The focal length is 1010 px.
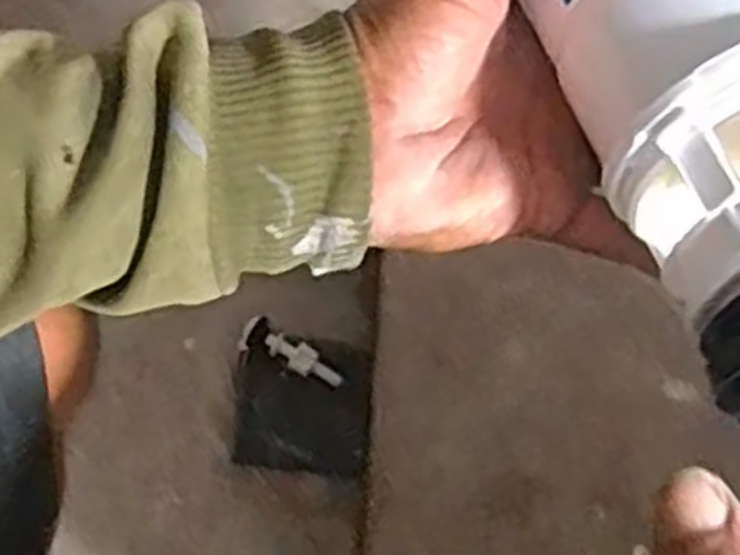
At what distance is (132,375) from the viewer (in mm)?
788

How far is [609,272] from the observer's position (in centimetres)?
69.7

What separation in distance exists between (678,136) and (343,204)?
10.0 centimetres

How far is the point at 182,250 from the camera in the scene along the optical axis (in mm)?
314

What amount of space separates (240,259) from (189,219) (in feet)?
0.088

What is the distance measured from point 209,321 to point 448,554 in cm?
27.8

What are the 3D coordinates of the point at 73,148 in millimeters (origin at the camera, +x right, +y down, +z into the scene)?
(-90, -39, 306)

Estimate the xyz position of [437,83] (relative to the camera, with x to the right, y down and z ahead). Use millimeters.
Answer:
(21, -60, 323)

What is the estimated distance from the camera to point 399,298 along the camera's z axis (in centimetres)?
71.9

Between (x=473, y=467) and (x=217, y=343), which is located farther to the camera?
(x=217, y=343)

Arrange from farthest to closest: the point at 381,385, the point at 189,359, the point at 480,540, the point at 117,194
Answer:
the point at 189,359, the point at 381,385, the point at 480,540, the point at 117,194

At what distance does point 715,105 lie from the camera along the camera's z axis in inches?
11.37

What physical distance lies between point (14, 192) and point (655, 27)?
0.196 m

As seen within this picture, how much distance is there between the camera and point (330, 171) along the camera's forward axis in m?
0.325

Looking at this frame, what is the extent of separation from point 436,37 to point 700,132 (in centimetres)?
8.3

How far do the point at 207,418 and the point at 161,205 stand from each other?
0.472 meters

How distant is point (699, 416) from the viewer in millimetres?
643

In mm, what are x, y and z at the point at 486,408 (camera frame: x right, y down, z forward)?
(77, 88, 678)

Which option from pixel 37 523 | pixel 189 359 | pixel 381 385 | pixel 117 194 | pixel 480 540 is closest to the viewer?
pixel 117 194

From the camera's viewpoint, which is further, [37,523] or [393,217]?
[37,523]

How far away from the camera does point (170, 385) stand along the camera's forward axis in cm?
77.0

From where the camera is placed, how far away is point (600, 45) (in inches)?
12.69

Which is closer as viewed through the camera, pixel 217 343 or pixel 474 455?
pixel 474 455
